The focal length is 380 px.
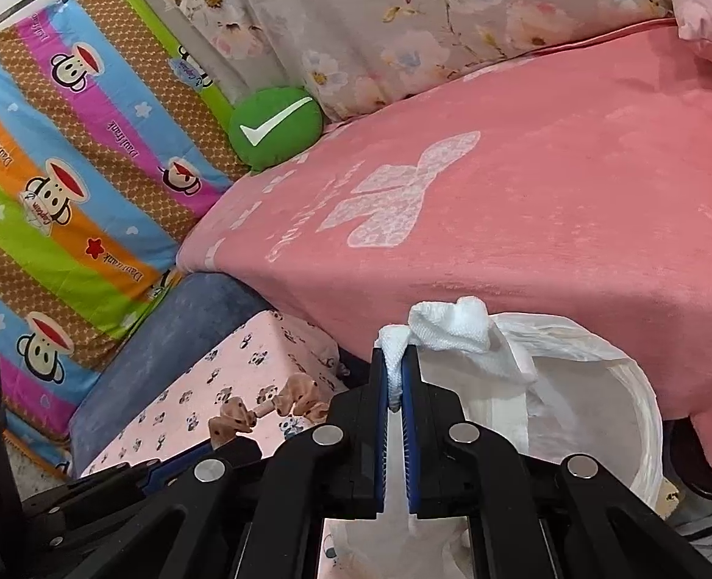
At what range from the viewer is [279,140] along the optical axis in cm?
121.6

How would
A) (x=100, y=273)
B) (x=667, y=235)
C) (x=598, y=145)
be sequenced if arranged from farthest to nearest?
(x=100, y=273), (x=598, y=145), (x=667, y=235)

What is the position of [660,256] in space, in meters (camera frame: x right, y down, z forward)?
(0.230, -0.023, 0.219)

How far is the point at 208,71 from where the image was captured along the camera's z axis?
1.15 m

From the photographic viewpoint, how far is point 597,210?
0.29 metres

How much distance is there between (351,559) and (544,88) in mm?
690

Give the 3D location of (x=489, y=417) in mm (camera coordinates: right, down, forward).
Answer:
(53, 53, 142)

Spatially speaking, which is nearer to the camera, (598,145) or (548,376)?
(548,376)

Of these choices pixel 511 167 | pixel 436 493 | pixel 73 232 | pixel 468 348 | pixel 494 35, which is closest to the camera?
pixel 436 493

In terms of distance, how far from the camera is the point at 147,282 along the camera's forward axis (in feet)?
3.60

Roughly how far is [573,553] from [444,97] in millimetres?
890

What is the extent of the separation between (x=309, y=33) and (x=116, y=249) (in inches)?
34.45

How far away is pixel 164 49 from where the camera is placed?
1012 millimetres

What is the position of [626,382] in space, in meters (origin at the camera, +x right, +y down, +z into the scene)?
(0.177, 0.065, 0.198)

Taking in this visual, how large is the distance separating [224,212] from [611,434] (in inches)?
45.49

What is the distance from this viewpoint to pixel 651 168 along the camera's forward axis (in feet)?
0.89

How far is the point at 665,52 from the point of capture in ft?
1.20

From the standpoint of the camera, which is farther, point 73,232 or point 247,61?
point 247,61

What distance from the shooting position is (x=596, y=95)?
406 mm

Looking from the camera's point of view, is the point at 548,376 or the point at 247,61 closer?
the point at 548,376

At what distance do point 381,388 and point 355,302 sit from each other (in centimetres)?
41.1

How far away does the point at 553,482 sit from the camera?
0.07 m

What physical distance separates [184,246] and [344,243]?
2.827ft
